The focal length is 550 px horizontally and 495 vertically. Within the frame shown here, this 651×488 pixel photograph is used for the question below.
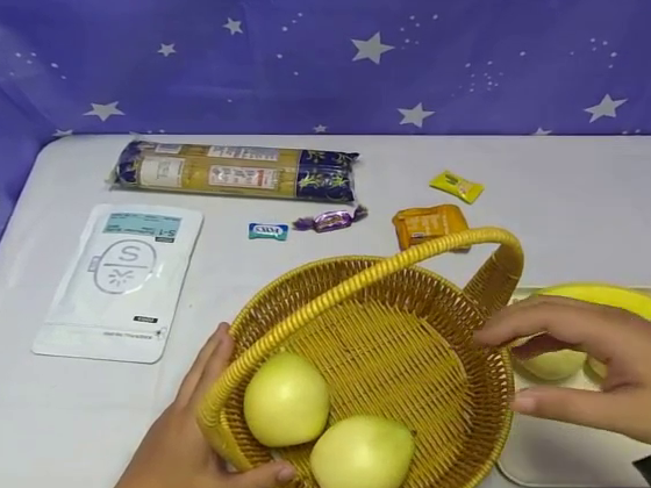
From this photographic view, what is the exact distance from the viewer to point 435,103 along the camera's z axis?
0.683 metres

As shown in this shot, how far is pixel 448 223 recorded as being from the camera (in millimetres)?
630

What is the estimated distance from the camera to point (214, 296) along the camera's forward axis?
59.1 centimetres

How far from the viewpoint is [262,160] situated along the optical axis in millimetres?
673

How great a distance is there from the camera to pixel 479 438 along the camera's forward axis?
0.496 metres

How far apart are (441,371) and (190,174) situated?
0.382 metres

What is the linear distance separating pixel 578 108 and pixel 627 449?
44.7cm

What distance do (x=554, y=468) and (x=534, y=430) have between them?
4.4 centimetres

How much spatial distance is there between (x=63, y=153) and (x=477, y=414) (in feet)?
2.013

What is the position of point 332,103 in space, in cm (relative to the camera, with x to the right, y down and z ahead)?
(0.9, -19.5, 68.1)

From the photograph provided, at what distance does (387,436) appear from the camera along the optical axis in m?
0.440

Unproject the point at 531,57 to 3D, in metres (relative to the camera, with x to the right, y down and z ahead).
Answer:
(0.239, -0.240, 0.618)

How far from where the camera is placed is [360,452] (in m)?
0.433

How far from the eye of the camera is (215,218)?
0.650m

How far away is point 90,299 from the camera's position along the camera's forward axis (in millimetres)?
591

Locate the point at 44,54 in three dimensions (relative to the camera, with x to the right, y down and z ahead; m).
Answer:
(-0.303, -0.229, 0.609)
